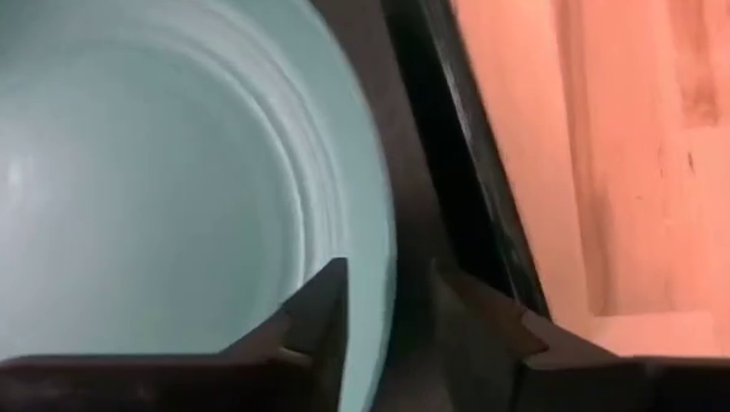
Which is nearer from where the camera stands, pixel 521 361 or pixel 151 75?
pixel 521 361

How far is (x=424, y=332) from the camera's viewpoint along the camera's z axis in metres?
0.146

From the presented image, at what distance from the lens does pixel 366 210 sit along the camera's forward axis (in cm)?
14.5

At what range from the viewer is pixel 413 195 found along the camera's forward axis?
5.93 inches

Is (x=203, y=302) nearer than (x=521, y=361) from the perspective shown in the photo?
No

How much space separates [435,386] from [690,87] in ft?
0.489

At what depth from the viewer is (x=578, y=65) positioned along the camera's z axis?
15.6 centimetres

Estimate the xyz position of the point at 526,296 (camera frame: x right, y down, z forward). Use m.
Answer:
(0.053, 0.030, 0.131)

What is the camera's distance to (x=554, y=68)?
0.512 feet

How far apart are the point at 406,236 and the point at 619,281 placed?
81 millimetres

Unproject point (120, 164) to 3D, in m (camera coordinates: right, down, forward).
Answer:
(-0.102, -0.017, 0.164)

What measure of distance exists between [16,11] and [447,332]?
0.698 feet

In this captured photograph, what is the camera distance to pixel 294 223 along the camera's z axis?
0.153 m

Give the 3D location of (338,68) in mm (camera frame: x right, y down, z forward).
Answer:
(-10, -52, 150)

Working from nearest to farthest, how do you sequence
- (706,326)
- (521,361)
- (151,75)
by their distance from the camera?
(521,361) < (706,326) < (151,75)

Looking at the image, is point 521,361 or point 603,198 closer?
point 521,361

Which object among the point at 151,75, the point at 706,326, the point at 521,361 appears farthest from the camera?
the point at 151,75

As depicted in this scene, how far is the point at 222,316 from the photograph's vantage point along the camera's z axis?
0.153 metres

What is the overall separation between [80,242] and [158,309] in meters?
0.046

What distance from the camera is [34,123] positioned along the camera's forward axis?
0.553 feet

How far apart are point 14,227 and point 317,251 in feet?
0.436

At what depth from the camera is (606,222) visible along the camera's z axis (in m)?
0.149

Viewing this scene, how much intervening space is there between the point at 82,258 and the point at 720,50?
26.6 cm
